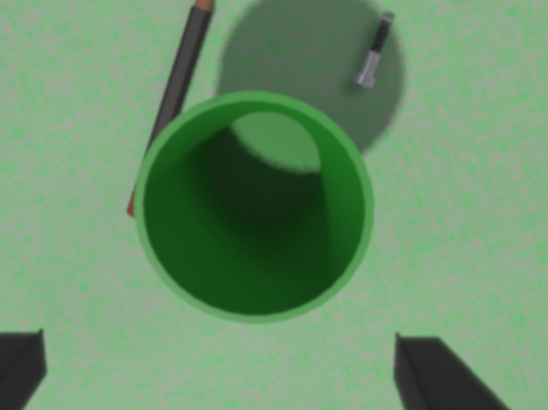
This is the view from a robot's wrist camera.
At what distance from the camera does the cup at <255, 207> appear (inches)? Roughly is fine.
12 inches

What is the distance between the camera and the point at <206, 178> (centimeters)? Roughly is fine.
28 centimeters

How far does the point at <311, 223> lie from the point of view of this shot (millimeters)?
267 millimeters

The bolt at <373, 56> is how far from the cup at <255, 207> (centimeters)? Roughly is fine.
9 centimeters

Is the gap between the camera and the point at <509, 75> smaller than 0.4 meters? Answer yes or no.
yes

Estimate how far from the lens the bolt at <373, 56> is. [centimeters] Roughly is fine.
27 centimeters

